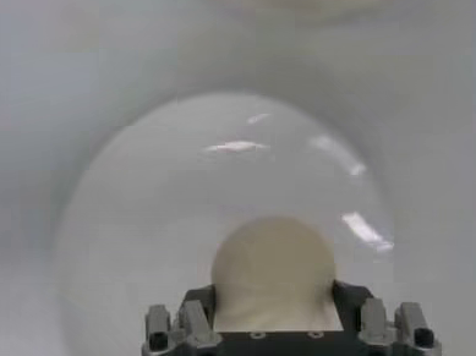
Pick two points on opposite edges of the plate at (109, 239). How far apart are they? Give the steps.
True size ≈ 29.4 cm
Edges: (61, 299), (364, 163)
Size in the image = sqrt((364 - 61)^2 + (299 - 163)^2) = 332 px
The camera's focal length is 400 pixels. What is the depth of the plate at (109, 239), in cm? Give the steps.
Depth = focal length * true size / size in the image = 400 * 29.4 / 332 = 35.4 cm
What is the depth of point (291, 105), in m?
0.372
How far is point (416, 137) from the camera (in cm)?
43.9
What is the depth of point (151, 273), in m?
0.358
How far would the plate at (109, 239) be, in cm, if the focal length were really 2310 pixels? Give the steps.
Depth = focal length * true size / size in the image = 2310 * 29.4 / 332 = 204.6 cm
